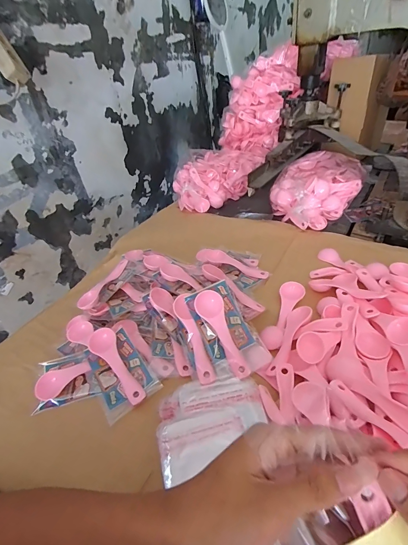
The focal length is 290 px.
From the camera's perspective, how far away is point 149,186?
1.292m

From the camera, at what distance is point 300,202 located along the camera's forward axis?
0.586m

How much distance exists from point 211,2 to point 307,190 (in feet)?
3.788

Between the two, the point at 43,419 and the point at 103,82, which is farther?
the point at 103,82

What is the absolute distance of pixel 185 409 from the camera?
0.320 metres

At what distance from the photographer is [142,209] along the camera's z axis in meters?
1.292

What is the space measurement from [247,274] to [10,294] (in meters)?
0.811

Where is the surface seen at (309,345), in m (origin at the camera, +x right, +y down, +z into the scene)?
(0.124, 0.086, 0.349)

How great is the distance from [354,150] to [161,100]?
86.5 centimetres

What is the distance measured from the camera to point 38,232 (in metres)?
0.948

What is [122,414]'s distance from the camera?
339 millimetres

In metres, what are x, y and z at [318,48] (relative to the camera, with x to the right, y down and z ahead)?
(0.267, -0.525, 0.690)

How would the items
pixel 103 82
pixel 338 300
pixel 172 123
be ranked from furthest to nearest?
pixel 172 123
pixel 103 82
pixel 338 300

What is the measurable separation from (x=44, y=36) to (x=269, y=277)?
912mm

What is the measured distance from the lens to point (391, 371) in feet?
1.036

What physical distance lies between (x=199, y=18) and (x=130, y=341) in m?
1.423

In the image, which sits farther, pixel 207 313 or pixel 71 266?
pixel 71 266

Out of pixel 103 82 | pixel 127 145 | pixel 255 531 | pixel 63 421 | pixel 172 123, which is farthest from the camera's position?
pixel 172 123

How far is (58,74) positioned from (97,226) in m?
0.479

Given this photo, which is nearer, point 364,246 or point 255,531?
point 255,531

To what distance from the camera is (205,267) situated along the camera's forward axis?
18.05 inches

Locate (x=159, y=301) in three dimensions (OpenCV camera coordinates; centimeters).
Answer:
(-6.0, 3.9, 39.8)

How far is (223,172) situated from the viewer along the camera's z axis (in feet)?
2.401
